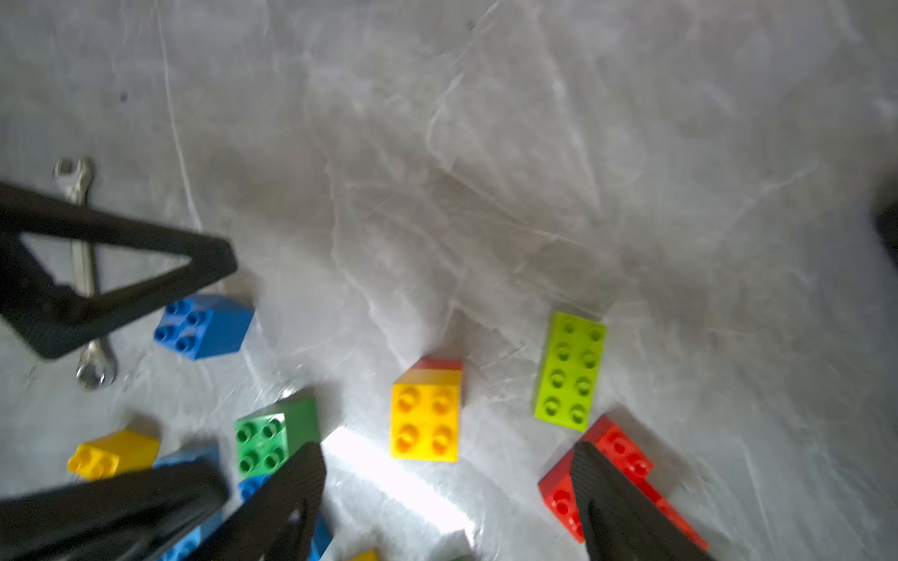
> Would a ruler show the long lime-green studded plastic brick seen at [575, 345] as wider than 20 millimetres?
yes
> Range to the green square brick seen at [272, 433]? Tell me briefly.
About 188 millimetres.
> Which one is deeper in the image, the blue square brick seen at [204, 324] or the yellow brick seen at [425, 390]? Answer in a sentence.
I think the blue square brick.
